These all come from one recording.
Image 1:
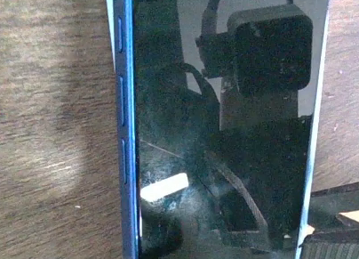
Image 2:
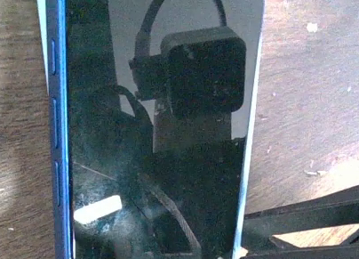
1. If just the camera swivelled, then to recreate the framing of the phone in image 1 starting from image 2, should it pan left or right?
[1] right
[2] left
2
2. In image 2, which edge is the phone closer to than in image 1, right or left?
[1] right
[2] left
2
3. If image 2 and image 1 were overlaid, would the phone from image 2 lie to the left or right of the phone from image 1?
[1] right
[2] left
2
